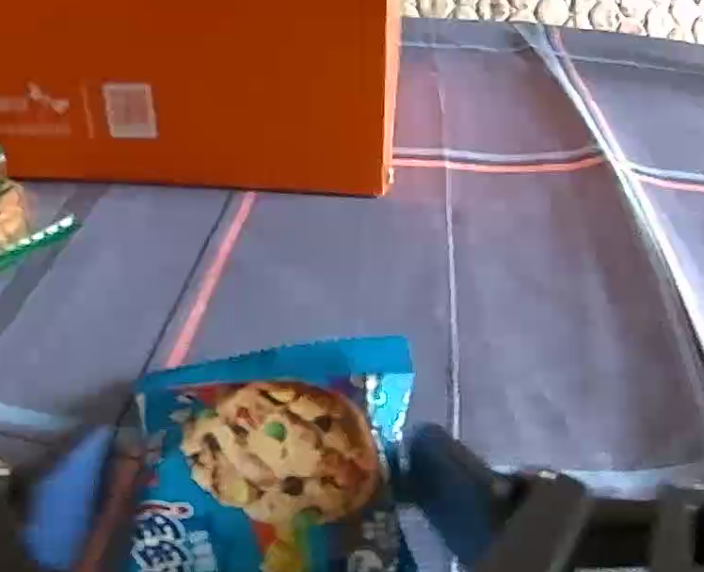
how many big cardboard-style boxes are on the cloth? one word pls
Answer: One
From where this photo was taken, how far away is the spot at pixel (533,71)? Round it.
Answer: 0.40 metres
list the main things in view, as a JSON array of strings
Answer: ["orange box", "blue cookie packet", "green-edged packet", "striped cloth", "gripper jaws"]
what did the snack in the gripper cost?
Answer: Can't tell the price from the photo.
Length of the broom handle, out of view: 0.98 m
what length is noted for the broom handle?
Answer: The broom handle is noted as 0.98 m long.
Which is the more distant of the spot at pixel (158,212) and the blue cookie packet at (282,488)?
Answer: the spot at pixel (158,212)
